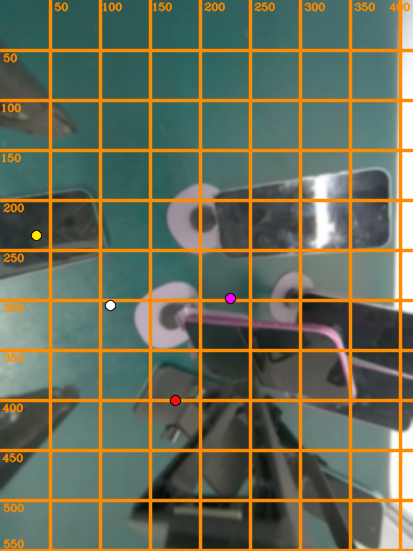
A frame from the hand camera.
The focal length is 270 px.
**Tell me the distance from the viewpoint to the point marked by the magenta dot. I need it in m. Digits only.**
0.375

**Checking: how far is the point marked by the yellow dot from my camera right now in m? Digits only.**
0.258

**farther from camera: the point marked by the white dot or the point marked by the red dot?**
point marked by the red dot

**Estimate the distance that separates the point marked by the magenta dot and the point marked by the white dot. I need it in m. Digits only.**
0.151

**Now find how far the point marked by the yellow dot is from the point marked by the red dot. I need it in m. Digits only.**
0.253

